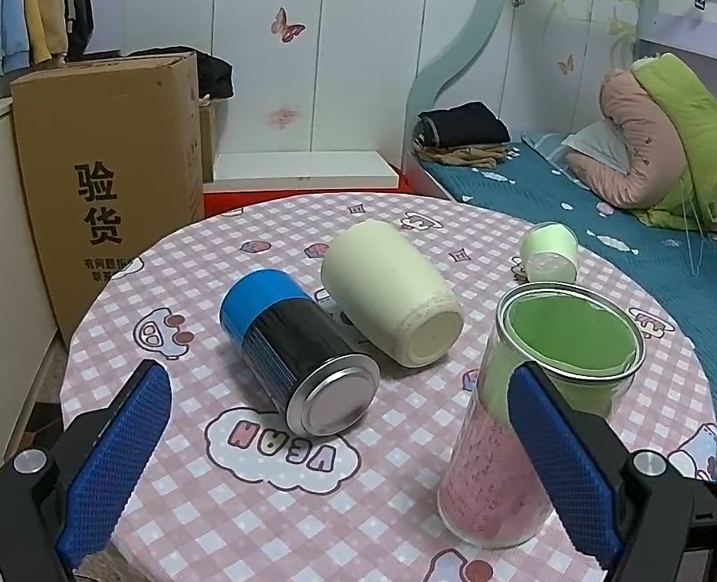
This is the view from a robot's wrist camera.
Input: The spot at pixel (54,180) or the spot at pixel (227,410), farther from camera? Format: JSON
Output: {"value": "spot at pixel (54,180)"}
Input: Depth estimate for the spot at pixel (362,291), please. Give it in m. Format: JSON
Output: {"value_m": 0.343}
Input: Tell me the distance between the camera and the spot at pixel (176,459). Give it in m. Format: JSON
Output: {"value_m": 0.262}
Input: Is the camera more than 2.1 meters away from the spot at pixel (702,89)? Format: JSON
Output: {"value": false}
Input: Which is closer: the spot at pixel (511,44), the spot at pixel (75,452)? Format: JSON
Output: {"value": "spot at pixel (75,452)"}
